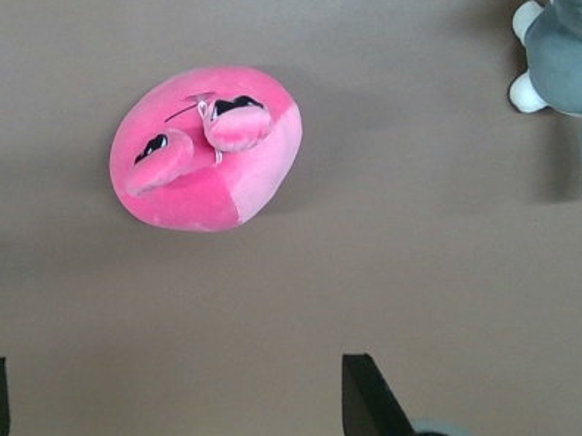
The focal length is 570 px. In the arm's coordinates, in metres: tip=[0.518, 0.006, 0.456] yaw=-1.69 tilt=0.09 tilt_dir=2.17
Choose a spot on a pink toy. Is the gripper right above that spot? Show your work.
Pink toy: at (206, 159)
Where the gripper would land: (223, 166)
Offset right in the picture ~ -0.013 m
Offset up in the picture ~ 0.008 m
Picture right, in the arm's axes = (cos(yaw), sin(yaw)) = (cos(-1.69), sin(-1.69)) = (-0.119, -0.993)
Picture up, in the arm's axes = (-sin(yaw), cos(yaw)) = (0.993, -0.119)
Move = offset right * picture right + offset up * picture up = -0.013 * (-0.119, -0.993) + 0.008 * (0.993, -0.119) = (0.009, 0.012) m
Target = tip + move = (0.518, 0.006) + (0.009, 0.012) = (0.527, 0.018) m
Length of the move = sqrt(0.009**2 + 0.012**2) = 0.015 m
Lined up (within 0.02 m)? 0.015 < 0.02, so yes
